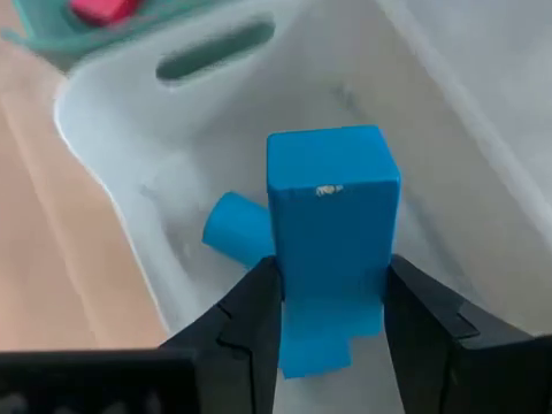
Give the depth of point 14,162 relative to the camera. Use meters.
0.228 meters
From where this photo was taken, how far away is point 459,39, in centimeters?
24.6 centimeters
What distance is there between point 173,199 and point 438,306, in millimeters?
176 millimeters
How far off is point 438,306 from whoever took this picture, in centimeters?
7.1 centimeters
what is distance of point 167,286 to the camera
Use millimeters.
191 millimeters
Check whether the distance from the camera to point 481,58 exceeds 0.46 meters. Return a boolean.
False
